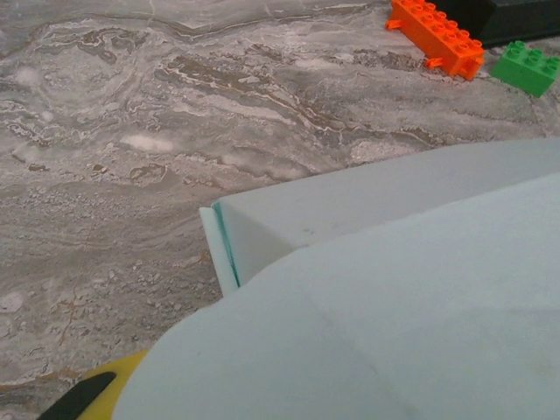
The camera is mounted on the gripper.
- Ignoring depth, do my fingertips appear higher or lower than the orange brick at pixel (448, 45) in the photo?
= lower
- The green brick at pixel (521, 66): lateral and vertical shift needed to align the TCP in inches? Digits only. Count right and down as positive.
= [+8.0, -2.3]
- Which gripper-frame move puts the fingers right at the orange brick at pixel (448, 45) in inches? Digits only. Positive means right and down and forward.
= [+5.5, -2.9, +10.4]
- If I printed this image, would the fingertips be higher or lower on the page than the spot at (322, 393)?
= higher
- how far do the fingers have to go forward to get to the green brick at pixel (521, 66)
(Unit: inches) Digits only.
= 10.0
